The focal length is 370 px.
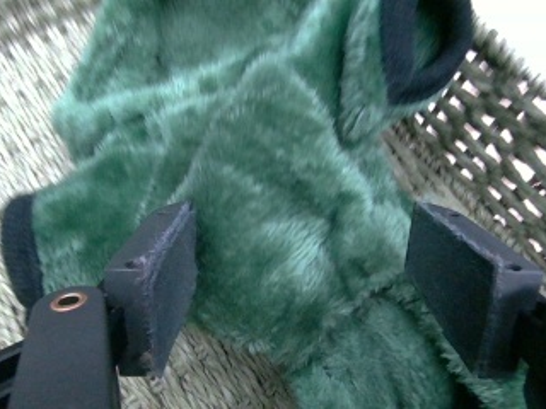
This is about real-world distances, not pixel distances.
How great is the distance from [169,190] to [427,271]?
0.079 metres

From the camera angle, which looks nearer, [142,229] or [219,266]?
[142,229]

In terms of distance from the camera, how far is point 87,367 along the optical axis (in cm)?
5.0

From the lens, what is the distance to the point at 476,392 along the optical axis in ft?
0.338

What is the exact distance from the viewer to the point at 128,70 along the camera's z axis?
0.156 meters

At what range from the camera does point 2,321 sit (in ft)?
0.477

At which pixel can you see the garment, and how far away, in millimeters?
(284, 152), 105 millimeters

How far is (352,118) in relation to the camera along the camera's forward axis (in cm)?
10.9

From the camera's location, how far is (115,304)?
6.5 centimetres

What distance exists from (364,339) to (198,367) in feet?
0.218

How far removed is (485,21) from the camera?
119mm

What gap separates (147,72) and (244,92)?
0.077m

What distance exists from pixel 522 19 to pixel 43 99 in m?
0.268

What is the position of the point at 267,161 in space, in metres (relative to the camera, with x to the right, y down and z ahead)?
(-0.002, -0.012, 0.105)

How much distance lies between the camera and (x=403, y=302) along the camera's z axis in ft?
0.374

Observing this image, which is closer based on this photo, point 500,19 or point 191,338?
point 191,338

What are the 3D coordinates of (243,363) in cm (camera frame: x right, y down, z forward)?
(-1.2, 6.3, 14.5)

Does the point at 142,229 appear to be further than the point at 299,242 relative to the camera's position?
No
